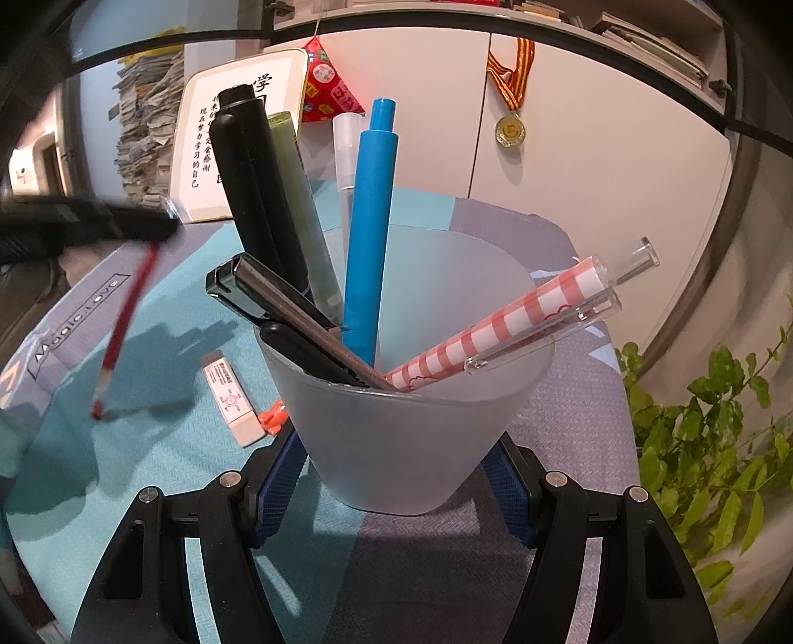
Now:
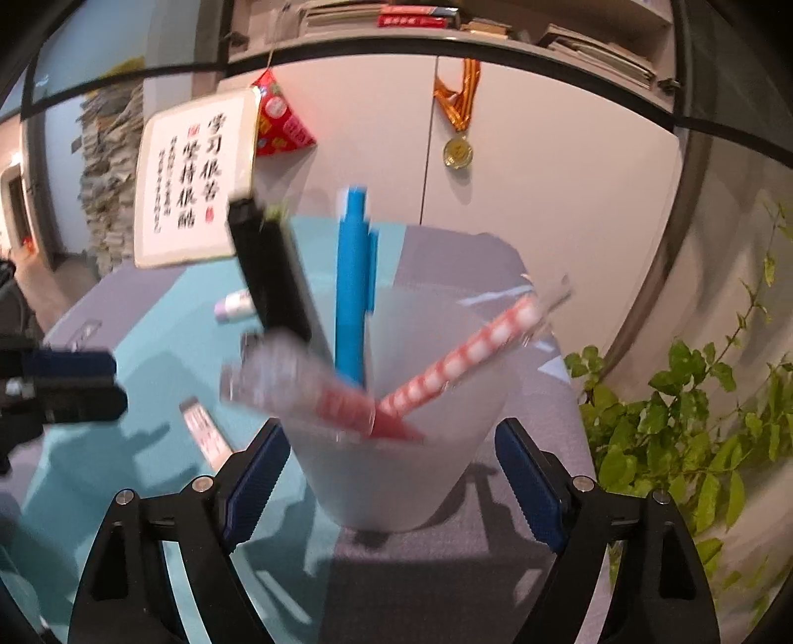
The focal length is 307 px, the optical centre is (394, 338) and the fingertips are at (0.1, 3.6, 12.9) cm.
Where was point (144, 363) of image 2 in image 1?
[170, 316]
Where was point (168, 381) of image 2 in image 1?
[192, 334]
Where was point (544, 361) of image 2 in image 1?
[595, 347]
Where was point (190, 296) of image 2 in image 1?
[224, 250]
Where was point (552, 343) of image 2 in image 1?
[603, 330]
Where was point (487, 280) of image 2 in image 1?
[538, 258]
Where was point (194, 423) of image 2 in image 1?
[216, 378]
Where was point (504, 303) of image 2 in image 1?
[555, 275]
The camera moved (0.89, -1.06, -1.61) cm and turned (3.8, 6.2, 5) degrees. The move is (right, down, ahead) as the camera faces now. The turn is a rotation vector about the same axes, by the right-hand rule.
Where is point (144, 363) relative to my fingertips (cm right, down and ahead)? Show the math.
Same point in image 1: (170, 316)
Lens distortion: too large to triangulate
Depth ≈ 19.4 cm
Right of the camera ≈ -21.0 cm
Down from the camera ≈ 2.1 cm
Offset = (right, down, depth) − fingertips = (-21.0, 2.1, 19.4) − (0.1, 3.6, 12.9) = (-21.1, -1.5, 6.5) cm
Between the fingers? no
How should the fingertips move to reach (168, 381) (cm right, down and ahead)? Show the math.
Same point in image 1: (192, 334)
Lens distortion: too large to triangulate
Depth ≈ 18.5 cm
Right of the camera ≈ -17.2 cm
Down from the camera ≈ 3.3 cm
Offset = (right, down, depth) − fingertips = (-17.2, 3.3, 18.5) − (0.1, 3.6, 12.9) = (-17.3, -0.3, 5.6) cm
Between the fingers? no
